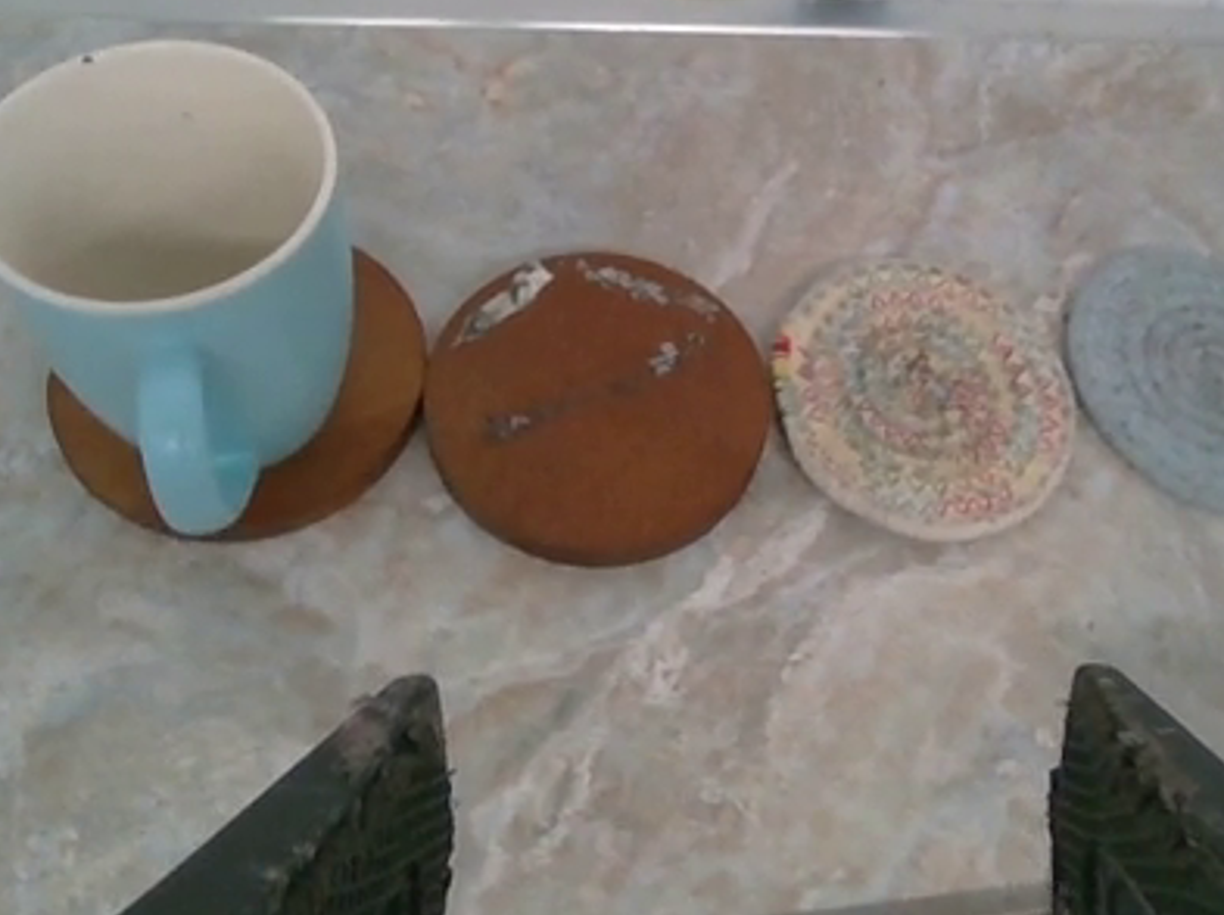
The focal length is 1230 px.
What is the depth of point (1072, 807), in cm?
9.0
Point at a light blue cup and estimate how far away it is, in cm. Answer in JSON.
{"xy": [163, 266], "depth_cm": 34.4}
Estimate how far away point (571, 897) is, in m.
0.313
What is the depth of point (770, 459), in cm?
39.5
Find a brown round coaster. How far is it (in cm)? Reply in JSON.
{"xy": [337, 452], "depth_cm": 36.3}
